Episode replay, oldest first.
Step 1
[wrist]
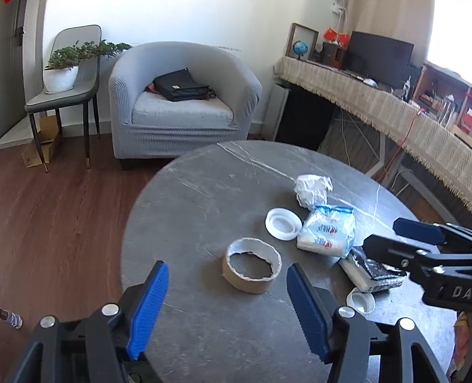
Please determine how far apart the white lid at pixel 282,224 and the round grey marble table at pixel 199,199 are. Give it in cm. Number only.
9.8
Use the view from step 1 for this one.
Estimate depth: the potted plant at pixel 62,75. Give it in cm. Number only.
80.5
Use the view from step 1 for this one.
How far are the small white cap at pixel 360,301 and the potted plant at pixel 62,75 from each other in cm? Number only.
140.2
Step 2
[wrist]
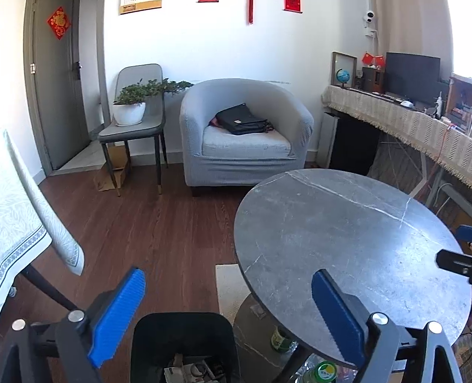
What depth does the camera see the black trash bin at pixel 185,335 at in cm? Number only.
48.9
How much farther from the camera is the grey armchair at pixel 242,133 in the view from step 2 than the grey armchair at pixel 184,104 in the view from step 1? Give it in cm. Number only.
26.1
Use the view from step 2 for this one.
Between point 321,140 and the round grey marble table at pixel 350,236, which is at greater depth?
point 321,140
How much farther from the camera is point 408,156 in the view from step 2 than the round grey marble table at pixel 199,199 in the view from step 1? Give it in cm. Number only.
104.0
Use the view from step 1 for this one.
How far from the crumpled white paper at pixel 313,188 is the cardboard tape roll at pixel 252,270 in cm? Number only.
13.3
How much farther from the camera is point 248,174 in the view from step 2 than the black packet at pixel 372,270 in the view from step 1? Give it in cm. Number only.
104.9
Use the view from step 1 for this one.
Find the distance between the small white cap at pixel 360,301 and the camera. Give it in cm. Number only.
18.1
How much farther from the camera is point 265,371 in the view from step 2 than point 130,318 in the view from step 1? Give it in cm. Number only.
37.1
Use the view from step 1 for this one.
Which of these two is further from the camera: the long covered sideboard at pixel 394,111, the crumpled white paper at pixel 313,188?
long covered sideboard
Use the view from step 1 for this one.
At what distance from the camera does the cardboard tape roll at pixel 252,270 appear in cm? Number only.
19.5
